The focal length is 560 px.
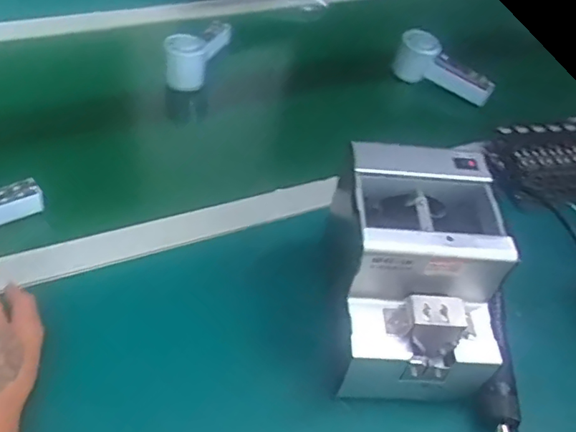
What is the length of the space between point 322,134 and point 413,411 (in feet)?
2.071

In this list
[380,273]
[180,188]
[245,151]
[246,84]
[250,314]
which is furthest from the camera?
[180,188]

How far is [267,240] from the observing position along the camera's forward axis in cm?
59.8

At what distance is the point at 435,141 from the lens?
2.816 ft

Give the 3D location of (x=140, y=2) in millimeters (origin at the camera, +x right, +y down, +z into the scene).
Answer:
(-286, -416, 1081)

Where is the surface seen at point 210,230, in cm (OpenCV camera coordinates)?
(-8.7, 1.6, 62.1)

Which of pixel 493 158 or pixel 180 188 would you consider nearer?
pixel 493 158

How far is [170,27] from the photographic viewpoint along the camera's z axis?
2.872ft

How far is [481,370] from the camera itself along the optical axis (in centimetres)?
43.9

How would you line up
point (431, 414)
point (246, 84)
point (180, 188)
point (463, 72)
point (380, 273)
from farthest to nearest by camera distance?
1. point (180, 188)
2. point (246, 84)
3. point (463, 72)
4. point (431, 414)
5. point (380, 273)

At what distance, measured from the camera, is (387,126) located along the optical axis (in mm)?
874

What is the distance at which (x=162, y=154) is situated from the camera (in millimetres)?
1249

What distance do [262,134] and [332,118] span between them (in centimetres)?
20.2

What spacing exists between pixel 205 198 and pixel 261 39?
0.516 metres

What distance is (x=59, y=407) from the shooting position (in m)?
0.503

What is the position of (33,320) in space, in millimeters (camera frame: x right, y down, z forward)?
(-213, 88, 465)

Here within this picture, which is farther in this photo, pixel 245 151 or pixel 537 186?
pixel 245 151

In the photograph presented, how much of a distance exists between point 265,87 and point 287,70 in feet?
0.267

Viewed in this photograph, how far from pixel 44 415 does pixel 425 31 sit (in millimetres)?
665

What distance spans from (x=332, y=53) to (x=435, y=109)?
17.2cm

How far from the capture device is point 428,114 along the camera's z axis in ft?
2.615

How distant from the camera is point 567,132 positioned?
0.657 meters

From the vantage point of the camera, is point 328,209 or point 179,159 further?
point 179,159
